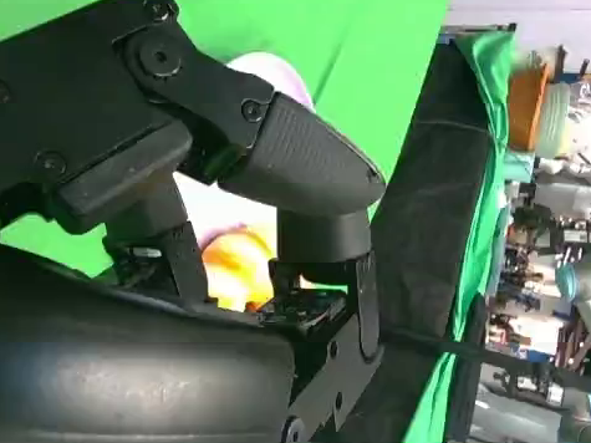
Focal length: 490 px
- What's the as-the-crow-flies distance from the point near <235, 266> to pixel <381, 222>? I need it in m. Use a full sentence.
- The distance separating the point near <235, 266> and pixel <381, 222> is roughly 0.743 metres.
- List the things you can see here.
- A black gripper, a green covering, a pale object, a rounded orange-yellow object, and a cluttered background.
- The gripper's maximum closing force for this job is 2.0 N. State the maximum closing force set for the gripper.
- The maximum closing force is 2.0 N.
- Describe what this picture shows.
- A black robotic gripper reaches over a bright green surface toward a pale object and a rounded orange-yellow object, with a cluttered room in the background.
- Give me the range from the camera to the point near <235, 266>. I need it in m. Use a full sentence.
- Relative to the camera, the point near <235, 266> sits at a depth of 0.331 metres.
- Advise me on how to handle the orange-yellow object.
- Close the gripper slowly and gently.
